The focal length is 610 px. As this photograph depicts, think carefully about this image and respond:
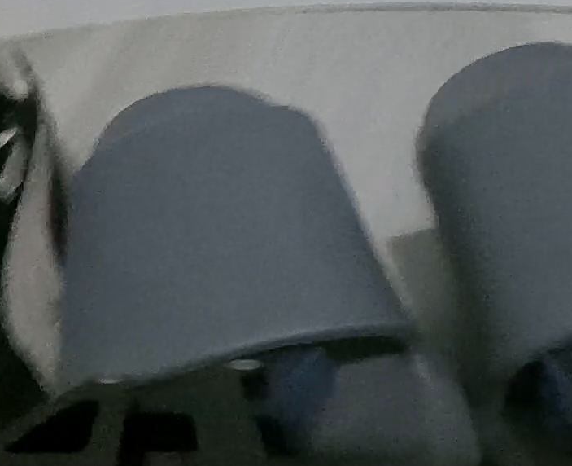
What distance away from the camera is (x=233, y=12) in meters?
0.535

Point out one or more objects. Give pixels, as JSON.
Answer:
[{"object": "blue slippers", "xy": [540, 201]}]

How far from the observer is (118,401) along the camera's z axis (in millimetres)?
86

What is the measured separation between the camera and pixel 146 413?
83mm

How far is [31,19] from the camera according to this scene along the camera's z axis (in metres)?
0.535

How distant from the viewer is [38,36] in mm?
545
